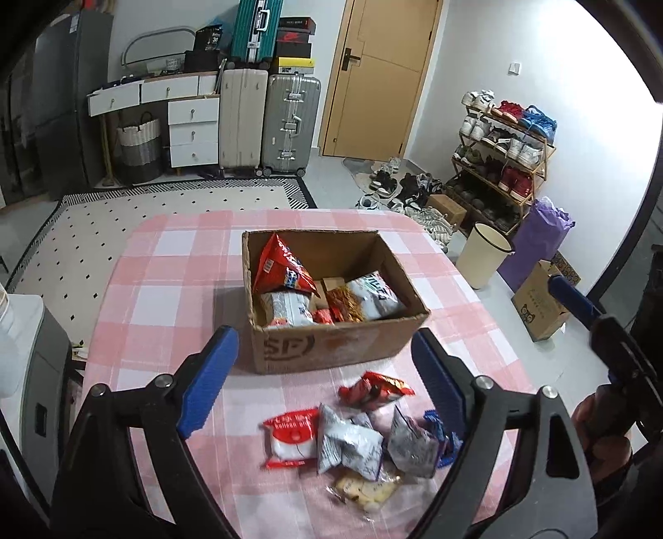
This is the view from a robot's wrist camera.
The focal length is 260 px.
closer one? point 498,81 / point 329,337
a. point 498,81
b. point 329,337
b.

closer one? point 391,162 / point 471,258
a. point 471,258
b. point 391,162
a.

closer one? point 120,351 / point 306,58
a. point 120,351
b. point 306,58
a.

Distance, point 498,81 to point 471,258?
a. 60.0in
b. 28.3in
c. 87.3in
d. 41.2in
a.

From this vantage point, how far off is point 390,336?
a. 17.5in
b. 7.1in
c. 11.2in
c.

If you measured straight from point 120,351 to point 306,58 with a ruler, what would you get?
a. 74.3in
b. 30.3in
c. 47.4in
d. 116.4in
a.

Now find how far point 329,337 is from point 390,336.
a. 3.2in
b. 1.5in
a.

